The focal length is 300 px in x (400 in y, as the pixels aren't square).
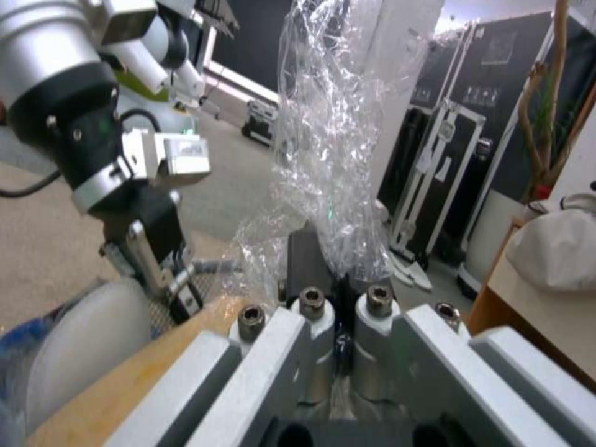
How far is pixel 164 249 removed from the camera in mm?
222

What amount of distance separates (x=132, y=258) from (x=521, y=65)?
241.0 centimetres

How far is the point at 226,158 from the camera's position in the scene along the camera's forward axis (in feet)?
6.59

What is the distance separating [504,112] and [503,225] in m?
0.70

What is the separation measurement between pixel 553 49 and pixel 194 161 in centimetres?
227.2

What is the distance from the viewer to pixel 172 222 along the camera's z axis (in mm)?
222

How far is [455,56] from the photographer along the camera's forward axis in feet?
8.24

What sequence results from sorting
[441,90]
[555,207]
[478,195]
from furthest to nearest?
[441,90]
[478,195]
[555,207]

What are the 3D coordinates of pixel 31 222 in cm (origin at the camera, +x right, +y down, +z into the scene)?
(-67.9, -0.4, 76.2)

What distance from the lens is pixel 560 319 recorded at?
68.5 centimetres

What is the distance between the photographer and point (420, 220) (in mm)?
1780

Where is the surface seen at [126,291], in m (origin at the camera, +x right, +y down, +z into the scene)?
(-0.117, 0.034, 0.205)

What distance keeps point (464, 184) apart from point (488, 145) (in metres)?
0.24

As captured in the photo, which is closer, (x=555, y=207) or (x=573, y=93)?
(x=555, y=207)

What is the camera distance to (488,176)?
197.9 cm

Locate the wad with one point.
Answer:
(334,136)

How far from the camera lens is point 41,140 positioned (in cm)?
20.0

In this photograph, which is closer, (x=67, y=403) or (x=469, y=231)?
(x=67, y=403)
